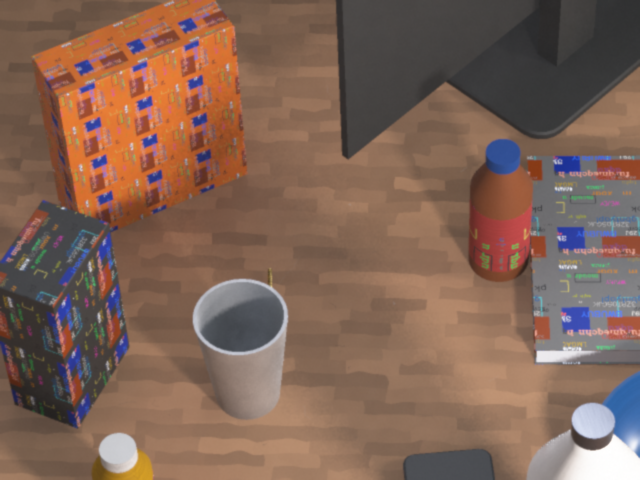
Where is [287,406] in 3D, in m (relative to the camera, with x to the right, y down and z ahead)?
(-0.028, 0.146, 2.019)

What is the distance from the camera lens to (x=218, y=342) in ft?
6.57

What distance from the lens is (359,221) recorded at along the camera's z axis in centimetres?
214.8

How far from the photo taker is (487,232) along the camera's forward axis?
2.05 m

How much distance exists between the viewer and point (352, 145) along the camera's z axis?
2.09 metres

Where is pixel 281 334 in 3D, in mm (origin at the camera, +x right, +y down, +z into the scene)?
(-32, 79, 1929)

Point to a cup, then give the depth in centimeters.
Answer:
(243, 329), 200.7 centimeters

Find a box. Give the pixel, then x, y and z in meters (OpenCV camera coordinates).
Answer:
[143, 111], at (-0.157, -0.114, 2.052)

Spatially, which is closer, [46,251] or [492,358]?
[46,251]

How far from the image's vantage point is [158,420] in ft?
6.61

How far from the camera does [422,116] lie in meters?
2.23

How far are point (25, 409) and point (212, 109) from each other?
320 mm

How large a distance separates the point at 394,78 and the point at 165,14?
0.21 meters

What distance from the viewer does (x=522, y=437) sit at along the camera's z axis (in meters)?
1.99

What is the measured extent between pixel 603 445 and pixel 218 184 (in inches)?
25.82

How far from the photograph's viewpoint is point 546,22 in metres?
2.22

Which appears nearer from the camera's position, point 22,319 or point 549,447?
point 549,447

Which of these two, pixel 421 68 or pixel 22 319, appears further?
pixel 421 68

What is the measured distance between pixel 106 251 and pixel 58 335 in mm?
87
